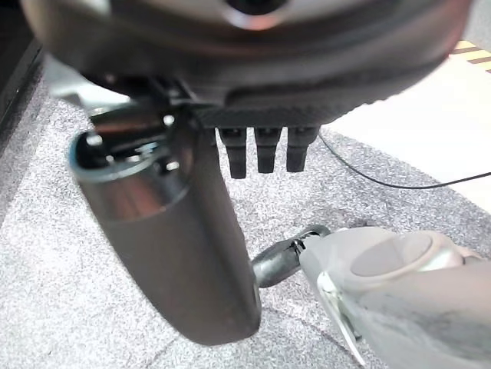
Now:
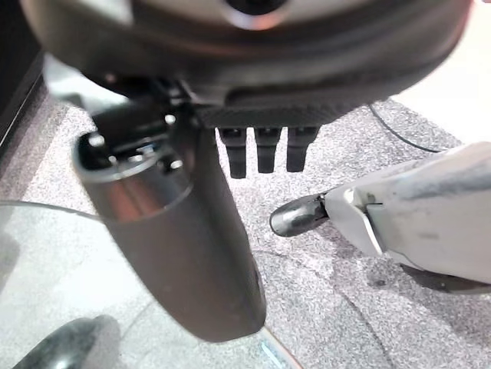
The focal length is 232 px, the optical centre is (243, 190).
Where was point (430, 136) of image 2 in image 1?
[387, 166]
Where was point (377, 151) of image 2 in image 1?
[340, 187]
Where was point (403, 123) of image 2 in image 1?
[360, 157]
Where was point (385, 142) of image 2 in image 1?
[347, 177]
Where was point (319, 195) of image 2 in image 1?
[293, 241]
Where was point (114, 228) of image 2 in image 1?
on the gripper
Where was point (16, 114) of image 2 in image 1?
out of view
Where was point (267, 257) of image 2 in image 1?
hidden
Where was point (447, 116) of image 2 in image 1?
[398, 146]
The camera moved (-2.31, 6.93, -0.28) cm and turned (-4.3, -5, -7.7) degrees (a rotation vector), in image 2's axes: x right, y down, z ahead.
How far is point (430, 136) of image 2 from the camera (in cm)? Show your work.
Match in image 1: (387, 166)
Lens distortion: small
With the camera's turn undone = (387, 166) rotated by (4.3, 5, 7.7) degrees = (421, 169)
Parallax in y = 169 − 136 = 33 px
Pixels from centre = 169 − 190 = -21 px
Depth = (focal length × move down − pixels from centre × move ahead) / parallax = (232 × 6.93 − (-21) × (-0.28)) / 33 = (1607.76 − 5.88) / 33 = 1601.88 / 33 = 48.5 cm
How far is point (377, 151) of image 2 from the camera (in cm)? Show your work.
Match in image 1: (340, 187)
Lens distortion: small
With the camera's turn undone = (340, 187) rotated by (4.3, 5, 7.7) degrees = (366, 184)
Parallax in y = 184 − 151 = 33 px
Pixels from centre = 184 − 190 = -6 px
Depth = (focal length × move down − pixels from centre × move ahead) / parallax = (232 × 6.93 − (-6) × (-0.28)) / 33 = (1607.76 − 1.68) / 33 = 1606.08 / 33 = 48.7 cm
